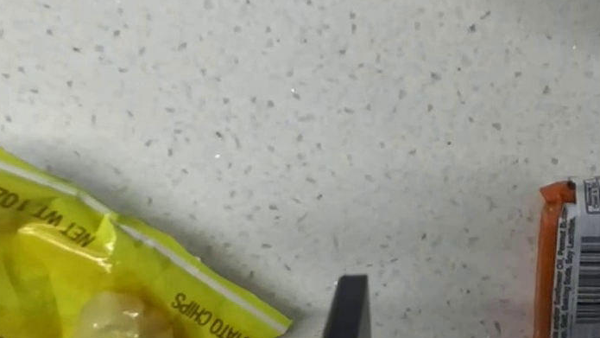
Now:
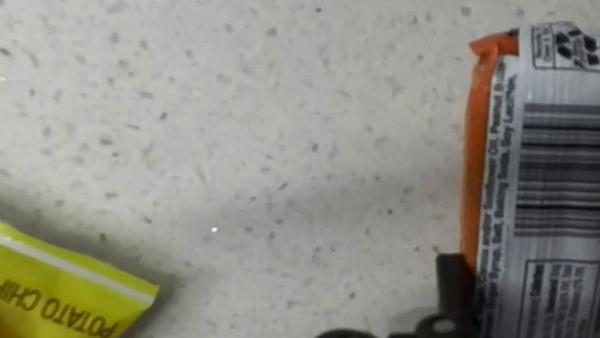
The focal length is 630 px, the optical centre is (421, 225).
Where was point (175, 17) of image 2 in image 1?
[346, 131]
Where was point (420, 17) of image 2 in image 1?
[520, 160]
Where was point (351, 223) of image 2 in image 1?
[438, 295]
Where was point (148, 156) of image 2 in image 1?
[301, 223]
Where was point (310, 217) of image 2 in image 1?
[408, 285]
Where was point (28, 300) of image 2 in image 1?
[203, 318]
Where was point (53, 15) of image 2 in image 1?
[260, 116]
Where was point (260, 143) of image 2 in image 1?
[384, 226]
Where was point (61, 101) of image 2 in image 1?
[249, 175]
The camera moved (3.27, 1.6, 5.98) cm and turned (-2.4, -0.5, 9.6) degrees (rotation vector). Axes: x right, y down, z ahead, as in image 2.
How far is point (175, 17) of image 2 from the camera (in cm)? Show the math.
Match in image 1: (346, 131)
Lens distortion: small
With the camera's turn undone = (346, 131) rotated by (2.4, 0.5, -9.6) degrees = (334, 118)
Disparity in x = 334 - 175 = 159 px
Pixels from centre = 334 - 421 = -87 px
Depth = (focal length · move right - pixels from centre · move ahead) / disparity = (630 · 3.27 - (-87) · 5.98) / 159 = (2060.1 - (-520.26)) / 159 = 2580.36 / 159 = 16.2 cm
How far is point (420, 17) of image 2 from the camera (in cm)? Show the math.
Match in image 1: (520, 160)
Lens distortion: small
With the camera's turn undone = (520, 160) rotated by (2.4, 0.5, -9.6) degrees = (512, 117)
Disparity in y = 117 - 17 = 100 px
Pixels from centre = 117 - 225 = -108 px
Depth = (focal length · move down - pixels from centre · move ahead) / disparity = (630 · 1.6 - (-108) · 5.98) / 100 = (1008 - (-645.84)) / 100 = 1653.84 / 100 = 16.5 cm
